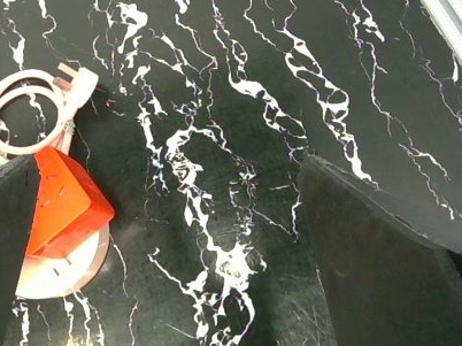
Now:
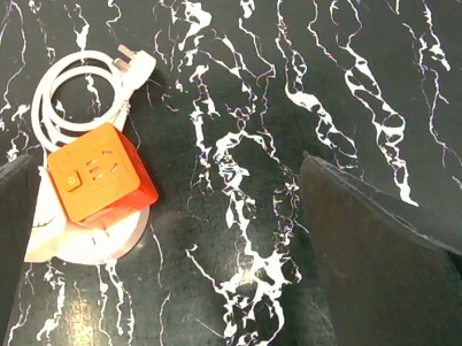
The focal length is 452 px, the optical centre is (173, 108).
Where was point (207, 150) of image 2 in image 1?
[158, 150]
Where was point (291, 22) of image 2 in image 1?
[227, 12]
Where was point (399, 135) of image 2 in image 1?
[344, 110]
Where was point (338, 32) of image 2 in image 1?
[274, 17]
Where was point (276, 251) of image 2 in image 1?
[238, 242]
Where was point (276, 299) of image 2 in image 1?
[244, 291]
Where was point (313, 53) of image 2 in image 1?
[251, 40]
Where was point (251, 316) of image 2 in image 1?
[221, 312]
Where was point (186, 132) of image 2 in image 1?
[135, 135]
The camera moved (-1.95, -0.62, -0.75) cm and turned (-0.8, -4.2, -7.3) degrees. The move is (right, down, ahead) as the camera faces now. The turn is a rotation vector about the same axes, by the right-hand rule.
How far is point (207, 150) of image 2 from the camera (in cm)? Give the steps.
Match in image 1: (158, 150)
Lens distortion: small
With the camera's turn undone = (158, 150) rotated by (0.8, 4.2, 7.3) degrees = (186, 144)
Parallax in x = 186 - 207 = -21 px
Pixels from centre = 186 - 173 = 13 px
Depth = (focal length * move right - pixels from centre * move ahead) / parallax = (452 * (-1.95) - 13 * (-0.75)) / (-21) = (-881.4 - (-9.75)) / (-21) = -871.65 / (-21) = 41.5 cm
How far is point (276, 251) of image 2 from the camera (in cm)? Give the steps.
Match in image 1: (238, 242)
Lens distortion: small
With the camera's turn undone = (238, 242) rotated by (0.8, 4.2, 7.3) degrees = (254, 246)
Parallax in x = 254 - 276 = -22 px
Pixels from centre = 254 - 173 = 81 px
Depth = (focal length * move right - pixels from centre * move ahead) / parallax = (452 * (-1.95) - 81 * (-0.75)) / (-22) = (-881.4 - (-60.75)) / (-22) = -820.65 / (-22) = 37.3 cm
